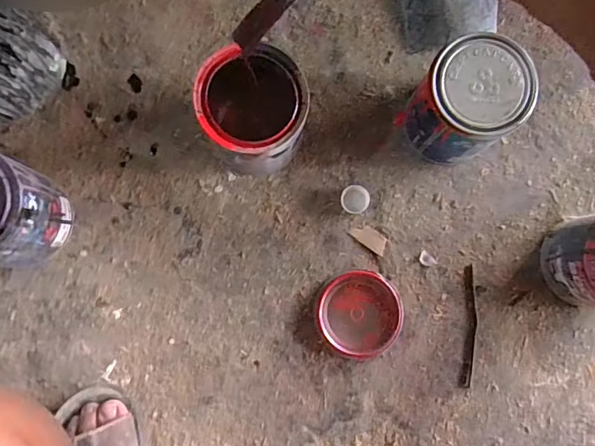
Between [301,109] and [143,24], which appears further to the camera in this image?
[143,24]

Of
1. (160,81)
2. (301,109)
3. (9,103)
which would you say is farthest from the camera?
(160,81)

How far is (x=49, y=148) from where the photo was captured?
1.915 ft

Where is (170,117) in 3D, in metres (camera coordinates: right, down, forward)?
(-0.152, -0.127, 0.590)

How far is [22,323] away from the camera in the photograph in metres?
0.562

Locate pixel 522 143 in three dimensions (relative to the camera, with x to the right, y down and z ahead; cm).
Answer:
(28.7, -10.1, 59.2)

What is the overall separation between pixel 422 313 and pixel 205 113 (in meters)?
0.337

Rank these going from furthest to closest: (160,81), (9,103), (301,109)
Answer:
(160,81) > (9,103) > (301,109)

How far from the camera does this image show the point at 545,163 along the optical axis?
595mm

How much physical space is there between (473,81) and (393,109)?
0.140 metres

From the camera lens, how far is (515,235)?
22.96 inches

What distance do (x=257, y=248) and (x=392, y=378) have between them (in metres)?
0.223

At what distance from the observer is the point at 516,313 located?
1.882 feet

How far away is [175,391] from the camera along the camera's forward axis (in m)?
0.564

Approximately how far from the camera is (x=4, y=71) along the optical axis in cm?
50.0

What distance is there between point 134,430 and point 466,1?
63.2cm

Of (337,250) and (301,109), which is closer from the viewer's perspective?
(301,109)

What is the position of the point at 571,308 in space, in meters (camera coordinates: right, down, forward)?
(0.336, 0.105, 0.567)

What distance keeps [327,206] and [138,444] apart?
0.340m

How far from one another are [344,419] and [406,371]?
91 millimetres

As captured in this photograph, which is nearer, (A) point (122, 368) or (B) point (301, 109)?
(B) point (301, 109)

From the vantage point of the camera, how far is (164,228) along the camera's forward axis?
0.582m

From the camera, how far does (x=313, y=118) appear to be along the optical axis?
1.950ft
